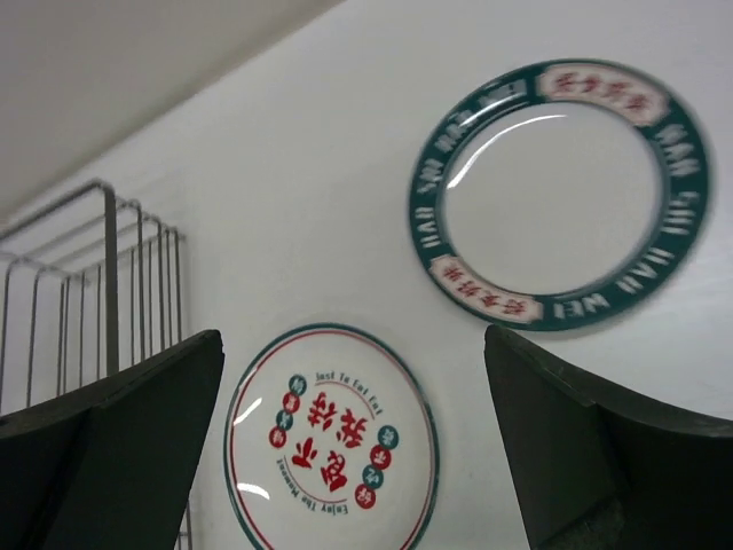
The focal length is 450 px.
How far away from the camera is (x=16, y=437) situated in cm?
6.6

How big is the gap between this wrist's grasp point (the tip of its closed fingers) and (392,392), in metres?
0.215

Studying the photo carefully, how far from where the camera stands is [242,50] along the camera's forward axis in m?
0.515

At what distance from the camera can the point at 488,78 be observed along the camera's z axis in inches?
14.77

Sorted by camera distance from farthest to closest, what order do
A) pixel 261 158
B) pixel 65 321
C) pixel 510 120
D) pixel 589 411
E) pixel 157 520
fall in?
pixel 65 321, pixel 261 158, pixel 510 120, pixel 157 520, pixel 589 411

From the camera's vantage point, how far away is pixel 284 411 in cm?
39.5

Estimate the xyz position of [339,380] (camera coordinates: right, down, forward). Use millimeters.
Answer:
(-24, 85, 376)

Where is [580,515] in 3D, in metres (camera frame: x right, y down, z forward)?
(0.039, 0.044, 0.082)

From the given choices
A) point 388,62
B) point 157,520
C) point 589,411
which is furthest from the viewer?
point 388,62

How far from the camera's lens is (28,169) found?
629mm

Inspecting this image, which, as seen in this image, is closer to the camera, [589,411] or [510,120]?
[589,411]

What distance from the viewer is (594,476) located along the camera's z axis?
7.7 centimetres

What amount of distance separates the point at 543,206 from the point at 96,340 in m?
0.518

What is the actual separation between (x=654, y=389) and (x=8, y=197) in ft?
2.793

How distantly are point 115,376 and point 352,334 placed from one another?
0.273 metres

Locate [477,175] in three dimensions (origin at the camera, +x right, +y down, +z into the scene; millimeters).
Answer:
(85, -81, 356)

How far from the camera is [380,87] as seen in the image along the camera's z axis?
1.390 ft

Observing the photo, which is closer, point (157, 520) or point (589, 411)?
point (589, 411)

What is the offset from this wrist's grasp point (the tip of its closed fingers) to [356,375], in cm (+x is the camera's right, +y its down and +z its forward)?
(-0.4, 6.0, 22.0)

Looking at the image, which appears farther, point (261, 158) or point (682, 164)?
point (261, 158)

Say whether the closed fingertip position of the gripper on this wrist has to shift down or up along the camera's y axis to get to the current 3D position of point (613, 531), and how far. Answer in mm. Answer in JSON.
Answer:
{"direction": "down", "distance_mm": 21}

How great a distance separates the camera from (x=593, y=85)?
0.321m

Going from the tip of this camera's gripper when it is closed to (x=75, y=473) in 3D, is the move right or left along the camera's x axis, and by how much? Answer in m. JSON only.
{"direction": "left", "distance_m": 0.044}

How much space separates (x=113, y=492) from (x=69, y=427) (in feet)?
0.065

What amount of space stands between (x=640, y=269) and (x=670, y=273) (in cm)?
1.6

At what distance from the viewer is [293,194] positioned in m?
0.446

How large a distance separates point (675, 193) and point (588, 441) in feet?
0.894
